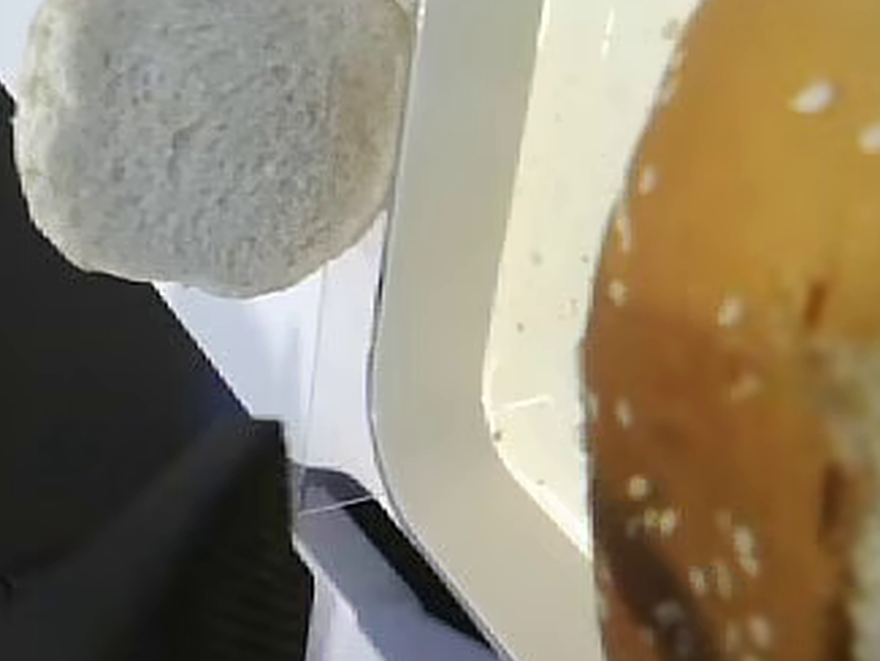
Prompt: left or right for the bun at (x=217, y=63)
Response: left

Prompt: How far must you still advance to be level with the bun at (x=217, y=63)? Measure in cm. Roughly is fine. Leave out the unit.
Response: 17

